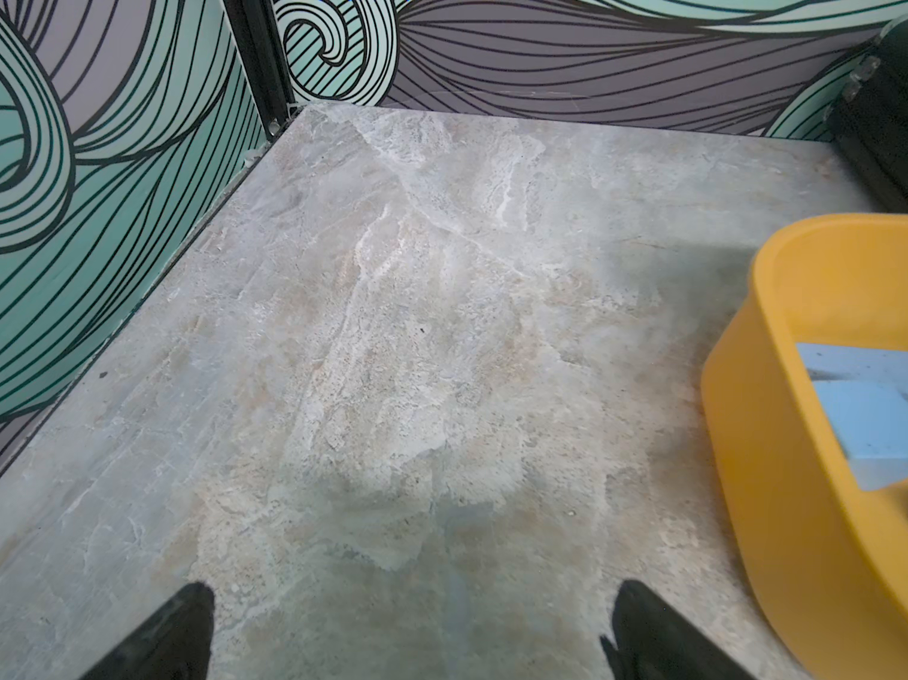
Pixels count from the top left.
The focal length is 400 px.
Please say whether the yellow tray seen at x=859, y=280 lies to the right of the robot's hand. Answer yes or no.
Yes.

Along the gripper frame's vertical axis, how far is the yellow tray from where the gripper points?
Up by 1.7in.

How far laterally do the gripper fingers have to travel to be aligned with the blue block seen at x=859, y=422?
Right by 6.5in.

Along the gripper's pointing direction, would the yellow tray lie beyond a 1.8in advance? Answer yes or no.
Yes.

Along the line the hand is pointing, how far ahead of the fingertips does the blue block seen at x=859, y=422 lie?
2.4in.

